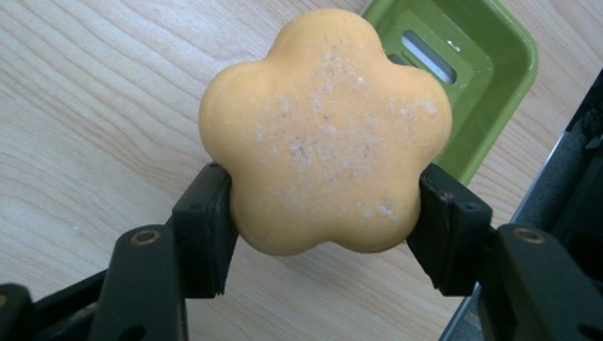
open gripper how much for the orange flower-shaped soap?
5.9 centimeters

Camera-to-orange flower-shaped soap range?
7.0 centimeters

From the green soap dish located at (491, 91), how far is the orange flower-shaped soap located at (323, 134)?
14.6 centimeters

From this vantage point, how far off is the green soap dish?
17.0 centimeters

